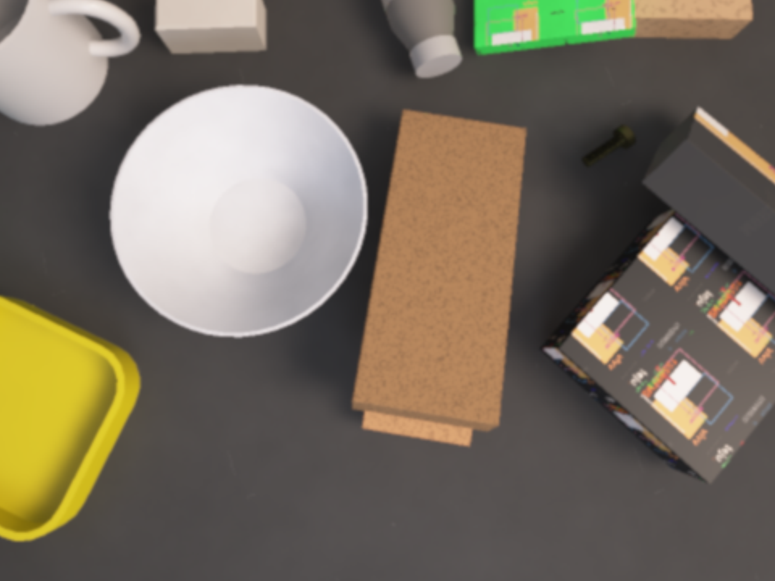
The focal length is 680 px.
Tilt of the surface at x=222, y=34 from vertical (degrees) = 1
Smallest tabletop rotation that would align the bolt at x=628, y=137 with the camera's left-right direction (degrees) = 33
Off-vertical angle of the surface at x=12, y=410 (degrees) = 90
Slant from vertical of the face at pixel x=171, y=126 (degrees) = 34
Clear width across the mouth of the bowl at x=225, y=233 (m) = 0.14
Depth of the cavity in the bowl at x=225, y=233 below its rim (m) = 0.06
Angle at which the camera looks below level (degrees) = 85
